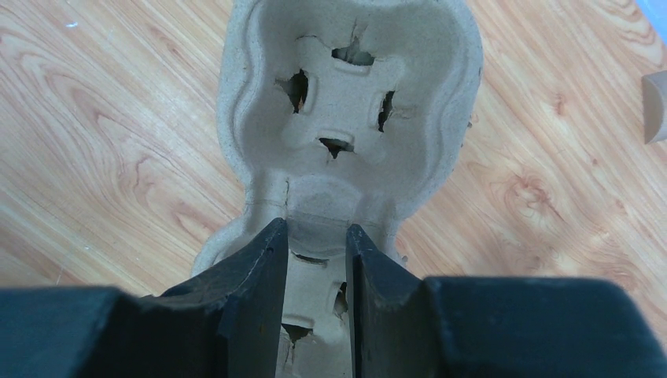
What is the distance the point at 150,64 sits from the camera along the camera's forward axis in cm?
22.3

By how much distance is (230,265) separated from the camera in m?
0.093

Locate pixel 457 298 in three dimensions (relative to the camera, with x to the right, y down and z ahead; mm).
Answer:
(13, 11, 34)

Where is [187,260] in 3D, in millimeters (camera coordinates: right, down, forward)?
(-106, 54, 249)

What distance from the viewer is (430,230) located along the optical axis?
264 mm

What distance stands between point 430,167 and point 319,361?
11.4cm

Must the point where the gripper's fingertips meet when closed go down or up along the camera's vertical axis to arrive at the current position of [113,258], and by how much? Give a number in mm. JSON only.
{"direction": "down", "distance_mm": 34}

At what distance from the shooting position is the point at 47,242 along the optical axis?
0.776 feet

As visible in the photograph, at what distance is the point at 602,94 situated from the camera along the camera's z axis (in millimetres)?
258

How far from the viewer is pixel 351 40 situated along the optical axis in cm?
15.8

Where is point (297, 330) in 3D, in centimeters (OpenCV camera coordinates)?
(-1.6, 7.2, 17.0)

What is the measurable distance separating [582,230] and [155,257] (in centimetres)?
34.0

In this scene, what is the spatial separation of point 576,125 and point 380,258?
0.250m

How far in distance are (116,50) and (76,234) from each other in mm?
131

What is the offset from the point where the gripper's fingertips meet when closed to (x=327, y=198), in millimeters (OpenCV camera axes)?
(5, -13, -4)

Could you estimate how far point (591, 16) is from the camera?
0.247 m

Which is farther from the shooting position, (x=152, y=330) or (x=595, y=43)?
(x=595, y=43)

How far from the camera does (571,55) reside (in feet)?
0.822

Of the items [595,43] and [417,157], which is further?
[595,43]

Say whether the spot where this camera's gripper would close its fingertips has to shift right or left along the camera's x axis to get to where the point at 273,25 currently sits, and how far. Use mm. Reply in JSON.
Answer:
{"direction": "left", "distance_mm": 18}

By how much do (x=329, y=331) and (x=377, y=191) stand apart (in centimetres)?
7.7

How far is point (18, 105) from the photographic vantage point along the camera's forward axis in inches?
8.64

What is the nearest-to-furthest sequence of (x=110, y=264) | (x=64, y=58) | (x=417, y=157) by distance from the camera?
(x=417, y=157) < (x=64, y=58) < (x=110, y=264)

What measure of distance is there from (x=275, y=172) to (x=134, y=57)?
15.2 centimetres

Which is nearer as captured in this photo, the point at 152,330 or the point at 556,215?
the point at 152,330

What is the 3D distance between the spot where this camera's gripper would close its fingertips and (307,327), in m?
0.057

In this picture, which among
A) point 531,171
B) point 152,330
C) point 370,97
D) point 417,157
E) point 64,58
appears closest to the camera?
point 152,330
